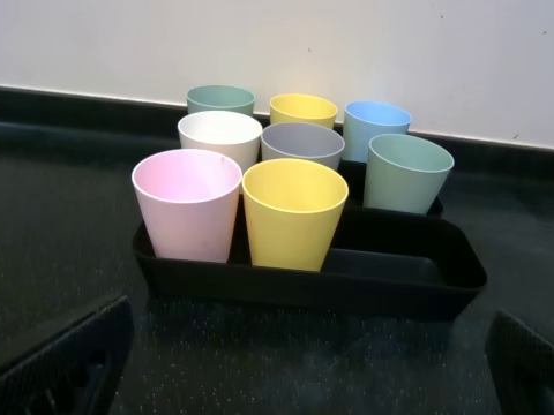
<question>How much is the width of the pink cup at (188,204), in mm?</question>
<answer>65 millimeters</answer>
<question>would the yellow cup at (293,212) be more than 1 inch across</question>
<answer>yes</answer>
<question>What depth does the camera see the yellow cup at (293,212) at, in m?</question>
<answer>0.237 meters</answer>
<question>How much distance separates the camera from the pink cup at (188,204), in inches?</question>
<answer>9.3 inches</answer>
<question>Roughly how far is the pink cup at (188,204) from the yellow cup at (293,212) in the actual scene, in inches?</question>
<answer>2.6 inches</answer>
